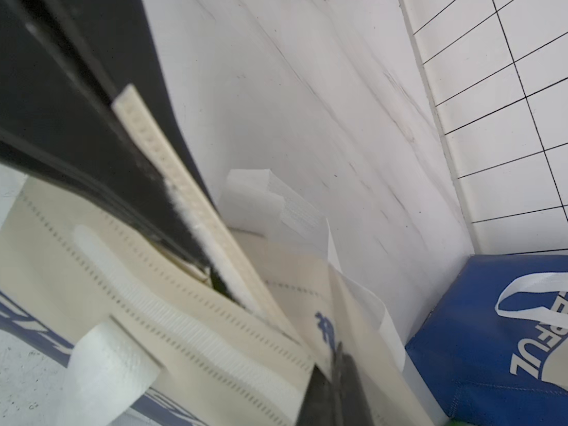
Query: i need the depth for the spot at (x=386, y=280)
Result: Around 18.1 inches.
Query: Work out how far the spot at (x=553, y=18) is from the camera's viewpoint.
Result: 15.5 inches or so.
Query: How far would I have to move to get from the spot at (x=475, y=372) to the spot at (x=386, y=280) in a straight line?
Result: About 5.5 inches apart.
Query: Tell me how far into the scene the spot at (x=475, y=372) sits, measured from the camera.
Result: Estimated at 14.4 inches.
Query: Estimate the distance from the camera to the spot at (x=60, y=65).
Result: 2.7 inches, roughly.
